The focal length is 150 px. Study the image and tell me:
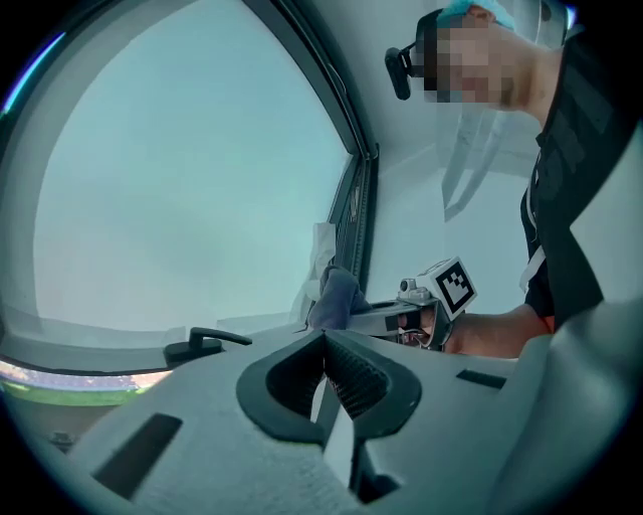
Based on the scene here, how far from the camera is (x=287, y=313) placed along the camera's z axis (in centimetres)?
50.4

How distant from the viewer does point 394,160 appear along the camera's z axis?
1.896ft

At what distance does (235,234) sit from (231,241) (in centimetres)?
1.7

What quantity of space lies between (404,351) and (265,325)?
437 millimetres

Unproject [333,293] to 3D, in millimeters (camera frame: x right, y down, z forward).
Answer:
(15, 45, 172)

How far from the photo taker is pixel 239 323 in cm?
33.6

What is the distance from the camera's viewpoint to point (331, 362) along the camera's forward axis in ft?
0.298

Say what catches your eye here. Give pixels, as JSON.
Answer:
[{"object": "black lever handle", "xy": [206, 344]}]

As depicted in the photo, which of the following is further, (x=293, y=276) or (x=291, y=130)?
(x=293, y=276)

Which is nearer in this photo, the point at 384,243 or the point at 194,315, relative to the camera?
the point at 194,315

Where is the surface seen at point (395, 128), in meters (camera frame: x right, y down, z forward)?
(0.320, -0.540, 0.497)

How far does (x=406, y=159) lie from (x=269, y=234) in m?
0.653

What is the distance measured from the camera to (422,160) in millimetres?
515

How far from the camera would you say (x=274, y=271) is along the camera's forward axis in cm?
41.7

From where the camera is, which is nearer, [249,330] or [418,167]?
[249,330]

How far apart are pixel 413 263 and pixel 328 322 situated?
451 mm

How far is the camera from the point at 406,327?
0.542ft

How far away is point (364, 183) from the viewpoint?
56.3 cm
